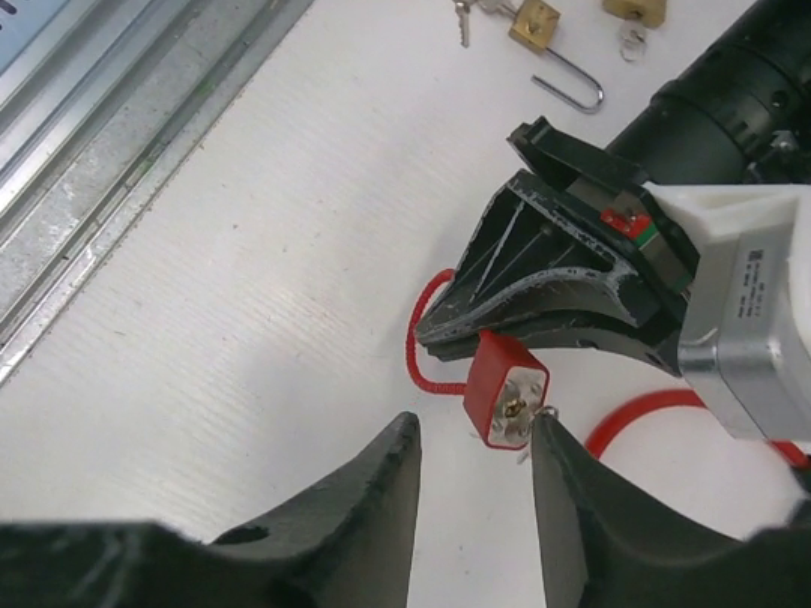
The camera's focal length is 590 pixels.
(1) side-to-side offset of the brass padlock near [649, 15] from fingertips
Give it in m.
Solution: Best guess: 0.119 meters to the right.
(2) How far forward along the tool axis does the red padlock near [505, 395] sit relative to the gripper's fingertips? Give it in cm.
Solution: Roughly 3.7 centimeters.
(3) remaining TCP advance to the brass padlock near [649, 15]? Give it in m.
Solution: Looks like 0.368 meters.
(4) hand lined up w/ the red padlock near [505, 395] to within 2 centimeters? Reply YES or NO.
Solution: NO
